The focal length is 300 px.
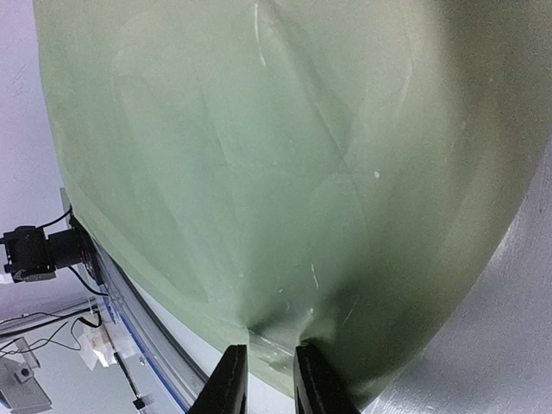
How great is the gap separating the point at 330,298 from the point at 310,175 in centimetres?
3.5

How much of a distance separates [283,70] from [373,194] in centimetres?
3.8

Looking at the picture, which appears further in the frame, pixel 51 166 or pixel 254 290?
pixel 51 166

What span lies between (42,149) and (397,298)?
0.685 m

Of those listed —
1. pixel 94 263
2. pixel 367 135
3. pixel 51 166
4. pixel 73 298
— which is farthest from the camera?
pixel 73 298

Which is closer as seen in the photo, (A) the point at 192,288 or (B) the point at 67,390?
(A) the point at 192,288

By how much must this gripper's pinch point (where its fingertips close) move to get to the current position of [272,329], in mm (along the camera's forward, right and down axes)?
(10, -1, -6)

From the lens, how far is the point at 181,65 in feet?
0.320

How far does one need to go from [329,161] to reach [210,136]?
0.152 feet

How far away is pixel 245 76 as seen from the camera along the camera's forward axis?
3.09 inches

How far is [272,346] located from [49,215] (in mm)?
674

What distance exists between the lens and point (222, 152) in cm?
9.5

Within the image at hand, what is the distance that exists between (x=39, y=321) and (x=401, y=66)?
2.753 feet

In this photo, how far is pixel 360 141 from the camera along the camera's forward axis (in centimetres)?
6.1

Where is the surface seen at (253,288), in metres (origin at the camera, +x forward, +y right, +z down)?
(0.105, -0.006, 0.029)

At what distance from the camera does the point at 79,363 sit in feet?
2.261

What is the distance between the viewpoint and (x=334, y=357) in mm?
84

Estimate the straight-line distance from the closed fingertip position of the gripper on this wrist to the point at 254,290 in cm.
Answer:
2.5

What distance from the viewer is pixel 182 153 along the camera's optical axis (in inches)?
4.42

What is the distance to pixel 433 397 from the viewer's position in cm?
6.0

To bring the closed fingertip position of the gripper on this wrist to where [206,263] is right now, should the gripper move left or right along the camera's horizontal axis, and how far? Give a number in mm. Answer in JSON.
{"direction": "left", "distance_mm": 30}

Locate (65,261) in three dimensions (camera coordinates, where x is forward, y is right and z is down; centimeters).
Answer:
(41.6, -34.4, 9.1)

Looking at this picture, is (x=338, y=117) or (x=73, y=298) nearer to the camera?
(x=338, y=117)

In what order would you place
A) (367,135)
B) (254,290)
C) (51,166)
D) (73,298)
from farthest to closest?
(73,298), (51,166), (254,290), (367,135)

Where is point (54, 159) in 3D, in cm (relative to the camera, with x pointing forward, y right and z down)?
(52.4, -46.6, -10.5)

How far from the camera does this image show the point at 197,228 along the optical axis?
0.399ft

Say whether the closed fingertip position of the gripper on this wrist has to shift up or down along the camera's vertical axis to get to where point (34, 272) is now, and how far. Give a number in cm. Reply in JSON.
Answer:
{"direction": "down", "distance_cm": 5.1}
